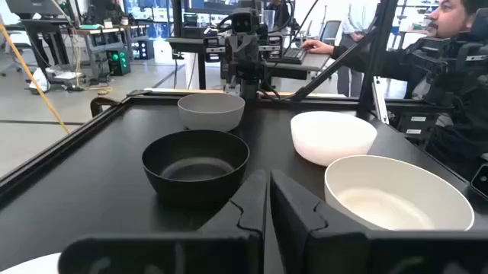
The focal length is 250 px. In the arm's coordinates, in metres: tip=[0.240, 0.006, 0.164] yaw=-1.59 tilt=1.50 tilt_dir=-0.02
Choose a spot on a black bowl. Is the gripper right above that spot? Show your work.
Black bowl: pixel (196, 163)
Going straight down, the gripper lands: below the picture
Offset right in the picture ≈ -0.098 m
Offset up in the picture ≈ 0.299 m
Picture right, in the arm's axes = (cos(yaw), sin(yaw)) = (cos(-1.59), sin(-1.59)) = (-0.019, -1.000)
Picture up, in the arm's axes = (-sin(yaw), cos(yaw)) = (1.000, -0.019)
Move = offset right × picture right + offset up × picture up = -0.098 × (-0.019, -1.000) + 0.299 × (1.000, -0.019) = (0.301, 0.092) m
Goal = tip + move = (0.240, 0.006) + (0.301, 0.092) = (0.541, 0.098) m
Length of the move = √(0.301² + 0.092²) = 0.315 m
Lined up (within 0.02 m)? 0.315 ≥ 0.02, so no
